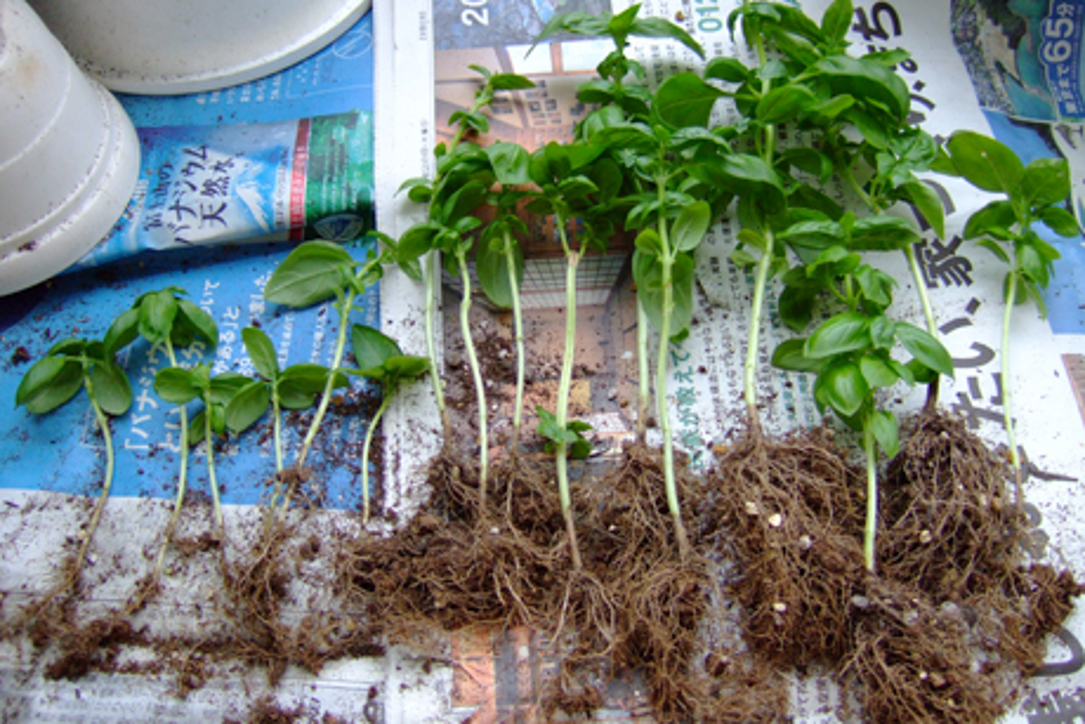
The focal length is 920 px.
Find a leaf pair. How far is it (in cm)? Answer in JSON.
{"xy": [864, 366], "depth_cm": 26.7}
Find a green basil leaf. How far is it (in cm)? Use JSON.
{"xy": [310, 274], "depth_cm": 31.4}
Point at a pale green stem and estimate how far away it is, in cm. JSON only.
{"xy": [564, 397], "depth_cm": 29.6}
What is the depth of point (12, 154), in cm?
29.7
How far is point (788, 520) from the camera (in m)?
0.28
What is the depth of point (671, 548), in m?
0.28
